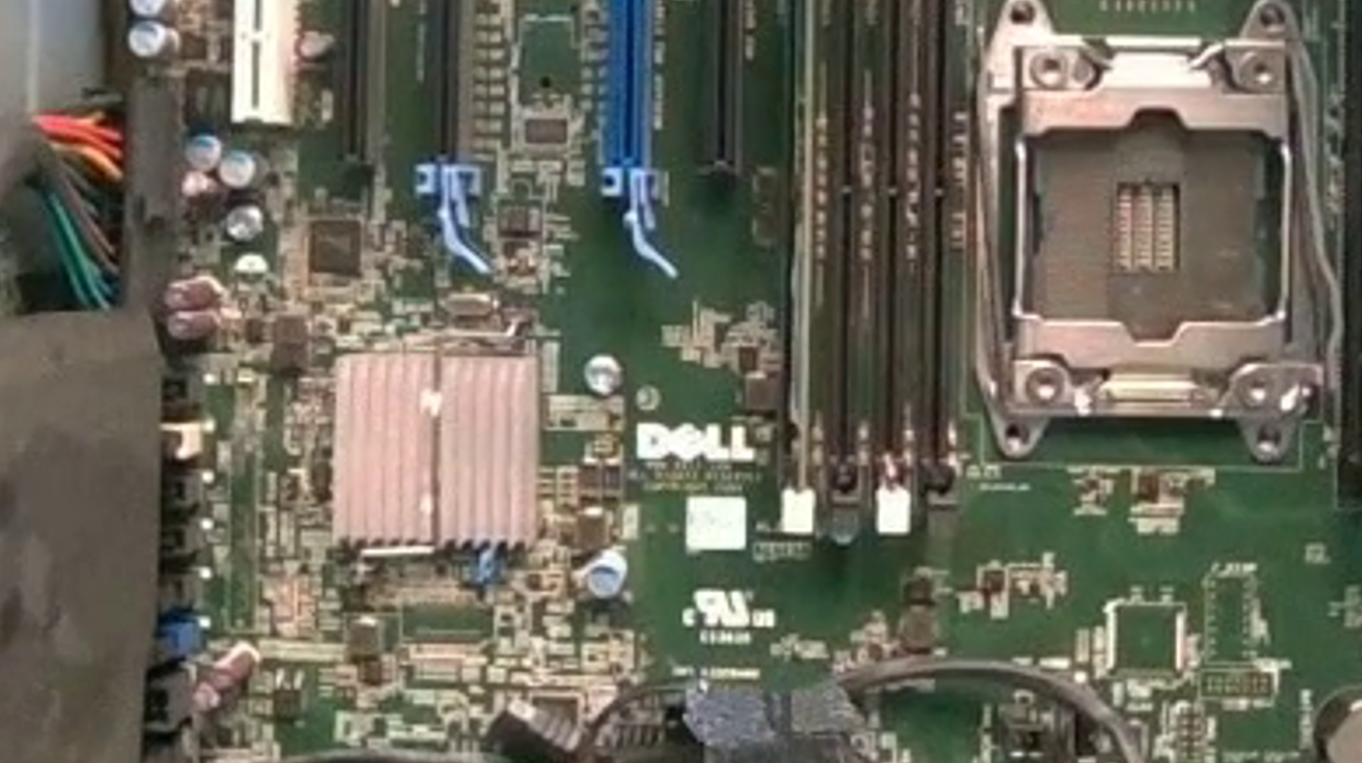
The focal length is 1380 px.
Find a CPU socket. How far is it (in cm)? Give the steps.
Position in the image: (1150, 211)
Endpoints: (1149, 416), (1154, 38)
Size in pixels = √((1154 - 1149)² + (416 - 38)²) = 378 px
Actual size ≈ 8.4 cm
Distance from the camera = focal length × actual size / size in pixels = 1380 × 8.4 / 378 = 30.7 cm
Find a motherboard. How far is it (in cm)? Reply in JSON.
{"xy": [870, 152], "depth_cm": 31.1}
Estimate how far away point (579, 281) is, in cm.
31.4
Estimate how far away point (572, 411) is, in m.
0.313
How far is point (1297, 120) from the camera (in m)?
0.305
